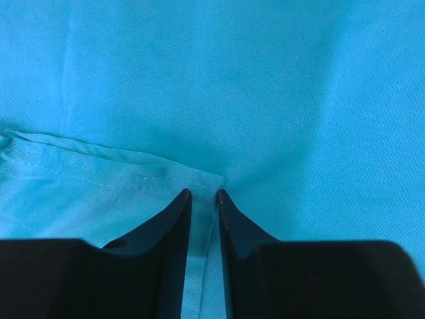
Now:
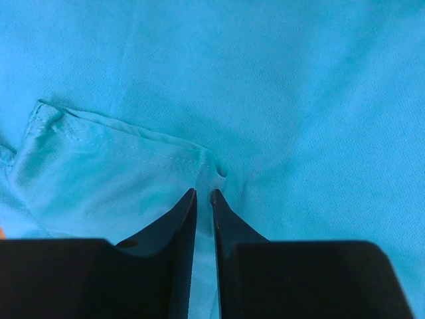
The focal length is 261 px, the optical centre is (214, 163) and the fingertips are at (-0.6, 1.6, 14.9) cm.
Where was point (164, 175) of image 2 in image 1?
[126, 196]
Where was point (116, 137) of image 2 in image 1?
[70, 159]
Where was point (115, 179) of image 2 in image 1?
[72, 206]
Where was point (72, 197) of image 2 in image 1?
[30, 227]
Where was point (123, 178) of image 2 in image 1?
[81, 204]
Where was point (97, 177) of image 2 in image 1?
[53, 205]
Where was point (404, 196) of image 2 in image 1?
[402, 199]
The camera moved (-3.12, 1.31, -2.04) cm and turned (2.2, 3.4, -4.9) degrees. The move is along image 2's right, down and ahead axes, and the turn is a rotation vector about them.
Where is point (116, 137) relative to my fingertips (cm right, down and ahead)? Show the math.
Same point in image 1: (70, 159)
Lens distortion: small
Corrected for the turn = (70, 159) rotated by (-2.2, -3.4, 4.9) degrees = (50, 156)
Disparity in x = 50 − 116 = -66 px
Pixels from centre = 50 − 214 = -164 px
Depth = (focal length × move right − pixels from centre × move ahead) / disparity = (261 × (-3.12) − (-164) × (-2.04)) / (-66) = (-814.32 − 334.56) / (-66) = -1148.88 / (-66) = 17.4 cm
Right of the camera = (x − centre x) × depth / focal length = (116 − 214) × 17.4 / 261 = -6.5 cm
Down from the camera = (y − centre y) × depth / focal length = (137 − 163) × 17.4 / 261 = -1.7 cm
From the fingertips = (right, down, depth) − fingertips = (-6.5, -1.7, 17.4) − (-0.6, 1.6, 14.9) = (-5.9, -3.3, 2.5) cm
Between the fingers? no
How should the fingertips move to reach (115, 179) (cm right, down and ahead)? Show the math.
Same point in image 1: (72, 206)
Lens distortion: small
Corrected for the turn = (72, 206) rotated by (-2.2, -3.4, 4.9) degrees = (46, 205)
Disparity in x = 46 − 115 = -69 px
Pixels from centre = 46 − 214 = -168 px
Depth = (focal length × move right − pixels from centre × move ahead) / disparity = (261 × (-3.12) − (-168) × (-2.04)) / (-69) = (-814.32 − 342.72) / (-69) = -1157.04 / (-69) = 16.8 cm
Right of the camera = (x − centre x) × depth / focal length = (115 − 214) × 16.8 / 261 = -6.4 cm
Down from the camera = (y − centre y) × depth / focal length = (179 − 163) × 16.8 / 261 = 1.0 cm
From the fingertips = (right, down, depth) − fingertips = (-6.4, 1.0, 16.8) − (-0.6, 1.6, 14.9) = (-5.8, -0.6, 1.9) cm
Between the fingers? no
